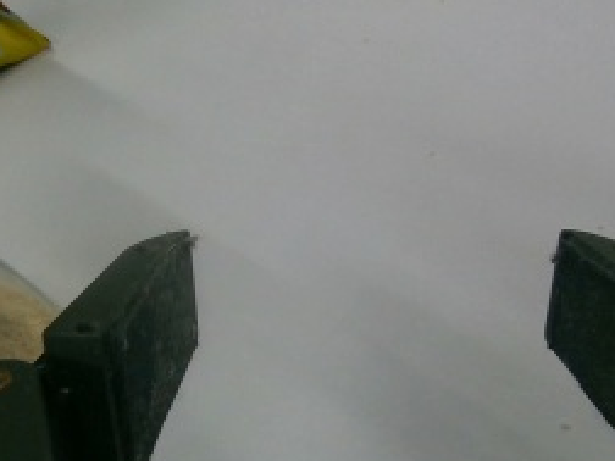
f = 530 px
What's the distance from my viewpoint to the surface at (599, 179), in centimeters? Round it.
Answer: approximately 18cm
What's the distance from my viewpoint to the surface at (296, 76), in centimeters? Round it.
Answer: approximately 25cm
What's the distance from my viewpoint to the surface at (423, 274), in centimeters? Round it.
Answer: approximately 17cm
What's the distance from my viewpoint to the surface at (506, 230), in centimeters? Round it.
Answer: approximately 18cm
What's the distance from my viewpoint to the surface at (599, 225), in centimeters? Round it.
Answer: approximately 17cm
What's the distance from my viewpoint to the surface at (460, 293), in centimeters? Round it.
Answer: approximately 17cm
